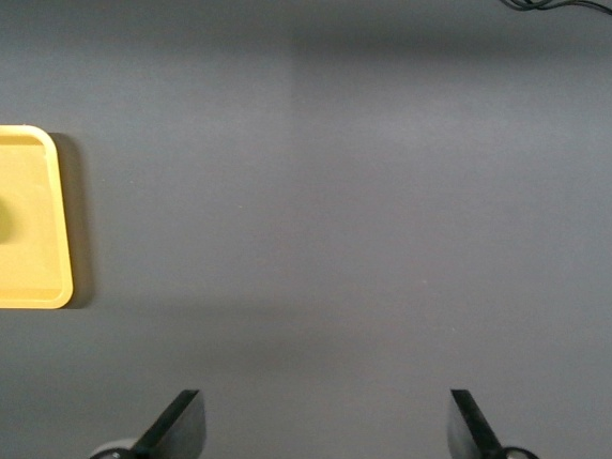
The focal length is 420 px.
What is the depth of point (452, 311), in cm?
62.7
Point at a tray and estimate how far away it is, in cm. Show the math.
Pixel: (34, 246)
Opposite edges: (36, 127), (36, 307)
Apparent span = 307 - 127 = 180 px
Real span ≈ 26.4 cm
Distance = focal length × real span / apparent span = 420 × 26.4 / 180 = 61.6 cm
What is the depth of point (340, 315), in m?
0.63
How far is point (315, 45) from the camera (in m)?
0.56
